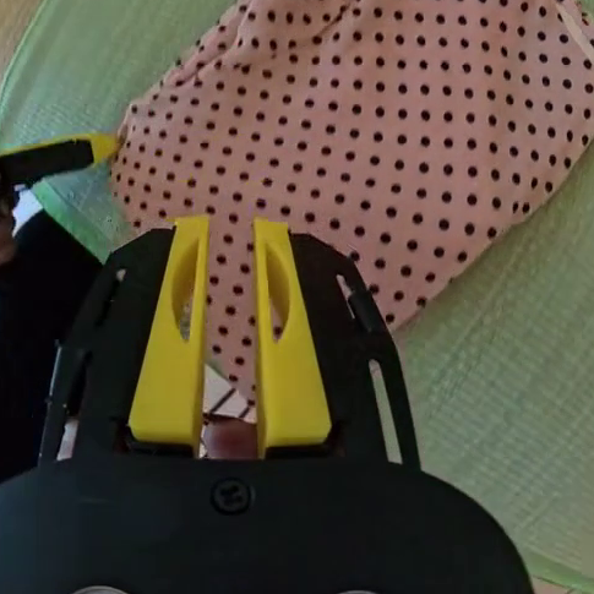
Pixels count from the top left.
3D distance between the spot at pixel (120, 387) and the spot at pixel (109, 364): 0.7 cm
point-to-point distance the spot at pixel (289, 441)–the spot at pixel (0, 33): 43.8 cm
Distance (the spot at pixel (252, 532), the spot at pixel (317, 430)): 2.5 cm
